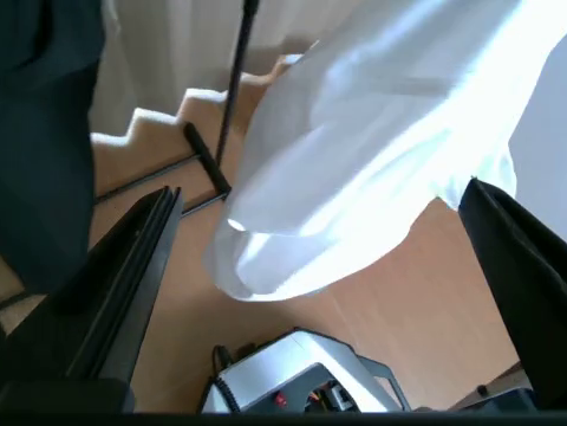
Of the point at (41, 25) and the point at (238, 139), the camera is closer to the point at (41, 25).
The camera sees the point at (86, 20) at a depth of 381mm.
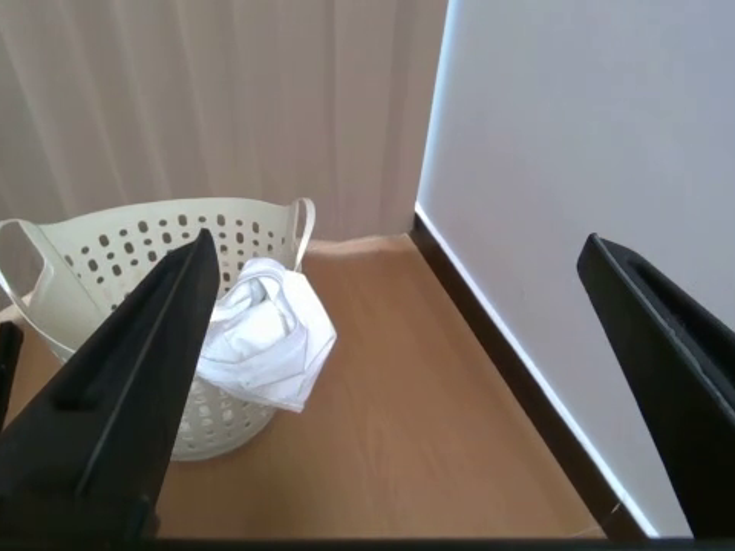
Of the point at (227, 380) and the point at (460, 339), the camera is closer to the point at (227, 380).
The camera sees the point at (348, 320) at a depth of 1107mm.
